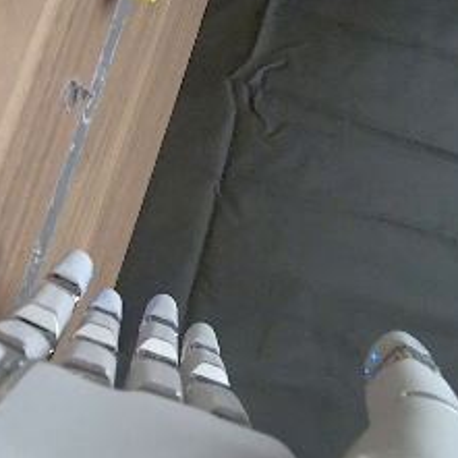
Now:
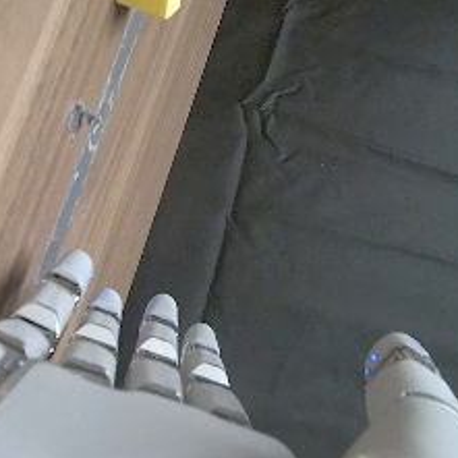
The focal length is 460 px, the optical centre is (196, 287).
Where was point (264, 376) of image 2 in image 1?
[251, 342]
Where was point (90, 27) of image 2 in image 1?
[83, 9]
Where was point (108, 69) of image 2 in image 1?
[101, 47]
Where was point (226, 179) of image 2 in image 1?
[216, 152]
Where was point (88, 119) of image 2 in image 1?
[82, 94]
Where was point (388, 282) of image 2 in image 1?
[370, 251]
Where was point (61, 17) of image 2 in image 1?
[57, 2]
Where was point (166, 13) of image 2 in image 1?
out of view
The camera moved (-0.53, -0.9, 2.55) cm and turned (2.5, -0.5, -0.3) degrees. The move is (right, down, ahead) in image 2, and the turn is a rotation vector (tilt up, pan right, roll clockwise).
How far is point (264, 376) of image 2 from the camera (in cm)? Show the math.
In image 1: (251, 342)
Lens distortion: small, but non-square pixels can throw off triangulation
Depth ≈ 48.2 cm
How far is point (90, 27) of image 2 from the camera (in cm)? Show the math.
In image 1: (83, 9)
Lens distortion: small, but non-square pixels can throw off triangulation
Depth ≈ 19.0 cm
